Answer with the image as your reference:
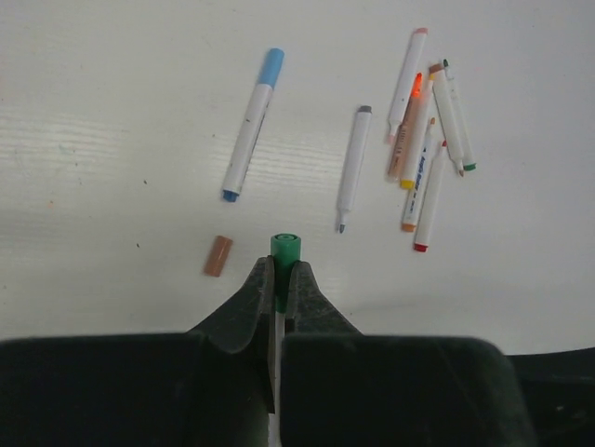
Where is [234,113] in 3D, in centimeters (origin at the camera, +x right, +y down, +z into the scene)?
(-5.0, -8.7, 27.5)

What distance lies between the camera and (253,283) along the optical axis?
11.4 cm

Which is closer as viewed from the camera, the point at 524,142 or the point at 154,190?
the point at 154,190

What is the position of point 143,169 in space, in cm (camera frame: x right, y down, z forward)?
(-10.9, -4.2, 25.3)

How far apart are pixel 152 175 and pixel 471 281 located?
336 millimetres

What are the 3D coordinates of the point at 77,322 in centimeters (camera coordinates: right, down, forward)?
(-15.0, 6.3, 24.3)

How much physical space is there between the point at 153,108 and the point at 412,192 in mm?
235

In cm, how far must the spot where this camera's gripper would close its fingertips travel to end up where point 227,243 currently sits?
13.6

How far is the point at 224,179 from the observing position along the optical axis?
276mm

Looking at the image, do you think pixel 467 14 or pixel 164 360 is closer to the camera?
pixel 164 360

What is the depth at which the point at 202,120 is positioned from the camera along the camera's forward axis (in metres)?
0.266

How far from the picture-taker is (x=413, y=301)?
36.2 cm

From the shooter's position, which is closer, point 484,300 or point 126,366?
point 126,366

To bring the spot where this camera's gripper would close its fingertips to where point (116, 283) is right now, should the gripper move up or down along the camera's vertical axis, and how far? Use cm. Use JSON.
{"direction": "down", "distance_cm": 2.2}

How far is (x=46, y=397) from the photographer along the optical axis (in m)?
0.031

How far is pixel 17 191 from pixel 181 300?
0.126 metres

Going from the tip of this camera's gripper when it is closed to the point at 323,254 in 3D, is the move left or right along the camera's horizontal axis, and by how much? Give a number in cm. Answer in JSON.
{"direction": "right", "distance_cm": 2.7}

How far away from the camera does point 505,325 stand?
42.3 cm

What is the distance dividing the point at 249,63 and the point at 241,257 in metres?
0.149

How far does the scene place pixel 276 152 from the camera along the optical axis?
0.957 ft

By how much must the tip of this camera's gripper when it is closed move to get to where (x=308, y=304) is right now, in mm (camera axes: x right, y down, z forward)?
(8, 4, -53)

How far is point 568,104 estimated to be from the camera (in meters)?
0.438

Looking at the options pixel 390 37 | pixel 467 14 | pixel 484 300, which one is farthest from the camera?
pixel 484 300

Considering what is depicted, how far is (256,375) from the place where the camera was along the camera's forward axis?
71 millimetres

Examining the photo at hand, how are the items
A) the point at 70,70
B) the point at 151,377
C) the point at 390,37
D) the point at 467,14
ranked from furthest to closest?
the point at 467,14
the point at 390,37
the point at 70,70
the point at 151,377

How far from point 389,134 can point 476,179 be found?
0.401ft

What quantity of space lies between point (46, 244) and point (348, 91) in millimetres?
255
